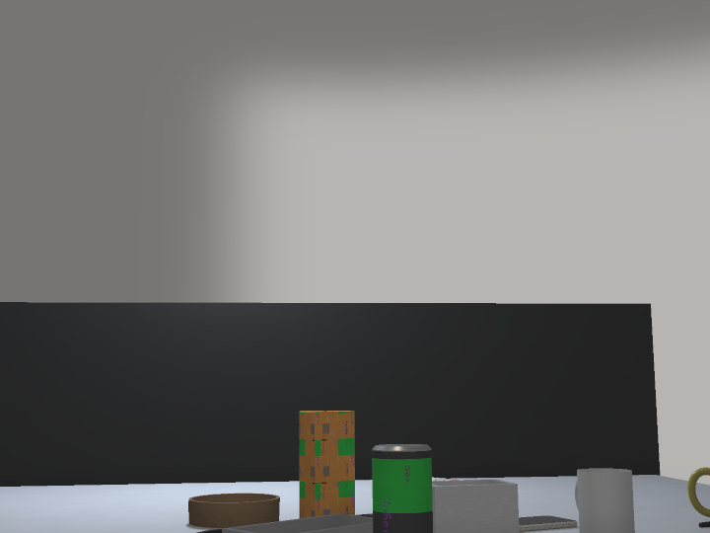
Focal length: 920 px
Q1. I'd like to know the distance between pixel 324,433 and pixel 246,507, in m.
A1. 0.148

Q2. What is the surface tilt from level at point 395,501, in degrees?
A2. 90

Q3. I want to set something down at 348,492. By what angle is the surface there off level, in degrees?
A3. 90

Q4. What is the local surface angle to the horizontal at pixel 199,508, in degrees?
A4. 89

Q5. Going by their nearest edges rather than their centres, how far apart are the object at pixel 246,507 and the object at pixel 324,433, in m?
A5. 0.031

